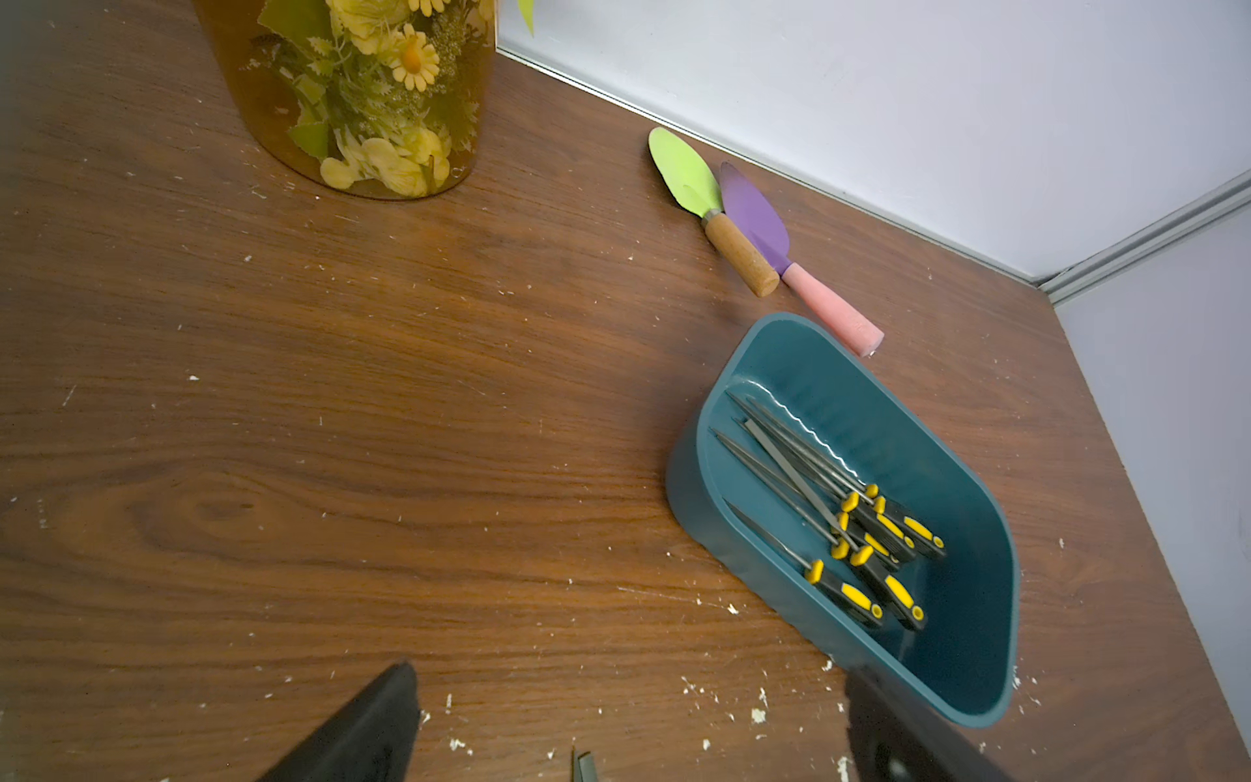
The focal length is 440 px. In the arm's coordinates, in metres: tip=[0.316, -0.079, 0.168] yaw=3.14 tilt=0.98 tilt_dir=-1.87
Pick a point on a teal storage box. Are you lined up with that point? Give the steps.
Teal storage box: pixel (788, 367)
Where the gripper would land, going straight down: (502, 662)
Offset right in the picture ~ 0.183 m
Offset up in the picture ~ 0.183 m
Picture right, in the arm's axes = (cos(yaw), sin(yaw)) = (cos(3.14), sin(3.14)) = (-1.000, 0.002)
Picture up, in the arm's axes = (-sin(yaw), cos(yaw)) = (-0.002, -1.000)
Move = offset right * picture right + offset up * picture up = 0.183 * (-1.000, 0.002) + 0.183 * (-0.002, -1.000) = (-0.183, -0.183) m
Target = tip + move = (0.316, -0.079) + (-0.183, -0.183) = (0.133, -0.262) m
Distance to move = sqrt((-0.183)**2 + (-0.183)**2) = 0.259 m
Lined up (within 0.02 m)? 0.259 >= 0.02, so no
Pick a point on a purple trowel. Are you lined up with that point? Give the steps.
Purple trowel: pixel (749, 207)
Where the gripper would land, going straight down: (502, 662)
Offset right in the picture ~ 0.187 m
Offset up in the picture ~ 0.365 m
Picture right, in the arm's axes = (cos(yaw), sin(yaw)) = (cos(3.14), sin(3.14)) = (-1.000, 0.002)
Picture up, in the arm's axes = (-sin(yaw), cos(yaw)) = (-0.002, -1.000)
Move = offset right * picture right + offset up * picture up = 0.187 * (-1.000, 0.002) + 0.365 * (-0.002, -1.000) = (-0.188, -0.365) m
Target = tip + move = (0.316, -0.079) + (-0.188, -0.365) = (0.128, -0.444) m
Distance to move = sqrt((-0.188)**2 + (-0.365)**2) = 0.411 m
Lined up (within 0.02 m)? 0.411 >= 0.02, so no
